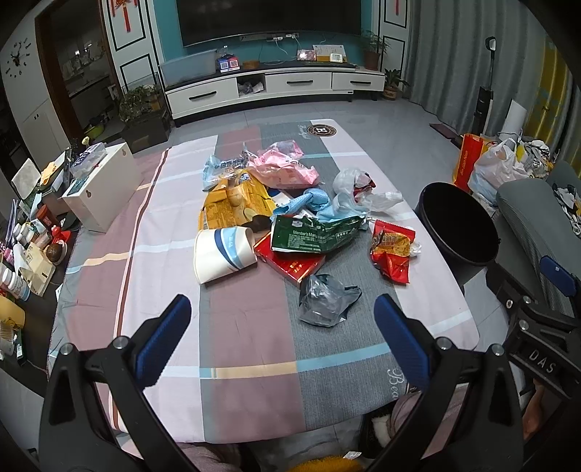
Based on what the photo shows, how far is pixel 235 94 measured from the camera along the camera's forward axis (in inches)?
62.60

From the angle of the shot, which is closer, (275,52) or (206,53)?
(206,53)

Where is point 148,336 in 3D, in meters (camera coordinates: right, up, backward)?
(-0.053, -0.041, -0.070)

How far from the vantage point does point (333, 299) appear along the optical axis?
0.24 metres

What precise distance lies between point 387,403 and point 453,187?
1.553 ft

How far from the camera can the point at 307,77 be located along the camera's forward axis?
159.5cm

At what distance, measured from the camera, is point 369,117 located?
5.314ft

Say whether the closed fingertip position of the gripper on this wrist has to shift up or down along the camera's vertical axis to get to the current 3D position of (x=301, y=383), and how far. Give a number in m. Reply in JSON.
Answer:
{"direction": "down", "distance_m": 0.141}

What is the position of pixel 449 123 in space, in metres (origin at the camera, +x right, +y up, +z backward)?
(1.763, 1.161, -1.644)

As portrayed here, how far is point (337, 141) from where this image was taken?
53.9cm

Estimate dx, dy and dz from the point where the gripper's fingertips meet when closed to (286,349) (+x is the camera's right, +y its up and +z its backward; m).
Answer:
(0.005, -0.106, -0.116)

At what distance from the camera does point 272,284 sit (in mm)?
304

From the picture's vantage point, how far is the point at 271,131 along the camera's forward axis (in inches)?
22.97

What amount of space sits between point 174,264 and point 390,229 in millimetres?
335

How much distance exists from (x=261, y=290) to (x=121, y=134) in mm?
1899

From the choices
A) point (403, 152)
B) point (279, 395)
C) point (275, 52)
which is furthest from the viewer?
point (275, 52)

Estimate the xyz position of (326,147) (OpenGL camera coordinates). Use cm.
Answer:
(11.2, 21.6, -52.2)

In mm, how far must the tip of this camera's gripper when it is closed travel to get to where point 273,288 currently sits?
175

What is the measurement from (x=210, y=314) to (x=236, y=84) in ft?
6.07

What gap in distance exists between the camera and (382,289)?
11.23 inches

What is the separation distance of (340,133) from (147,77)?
203.3 centimetres

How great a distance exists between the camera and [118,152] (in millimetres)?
384

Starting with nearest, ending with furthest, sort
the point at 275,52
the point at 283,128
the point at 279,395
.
the point at 279,395
the point at 283,128
the point at 275,52

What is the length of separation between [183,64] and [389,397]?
2165 millimetres

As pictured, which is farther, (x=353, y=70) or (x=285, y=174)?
(x=353, y=70)

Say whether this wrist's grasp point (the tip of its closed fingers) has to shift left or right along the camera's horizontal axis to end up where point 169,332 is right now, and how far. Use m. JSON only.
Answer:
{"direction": "left", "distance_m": 0.049}

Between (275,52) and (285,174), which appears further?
(275,52)
